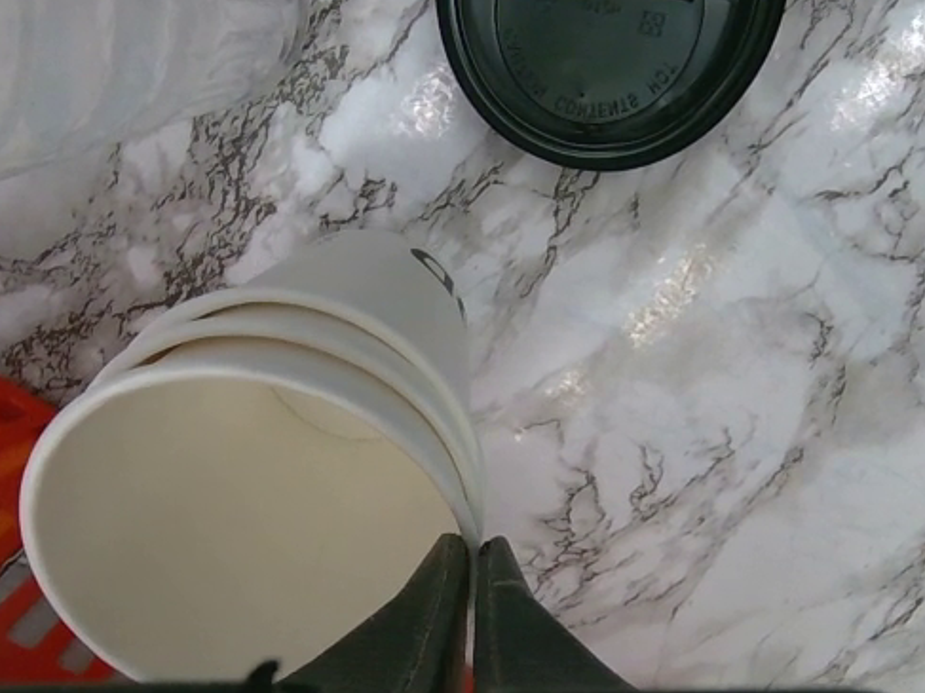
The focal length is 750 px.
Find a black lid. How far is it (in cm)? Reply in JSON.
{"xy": [595, 76], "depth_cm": 21.7}
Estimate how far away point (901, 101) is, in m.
0.23
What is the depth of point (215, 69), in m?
0.17
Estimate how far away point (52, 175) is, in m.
0.25
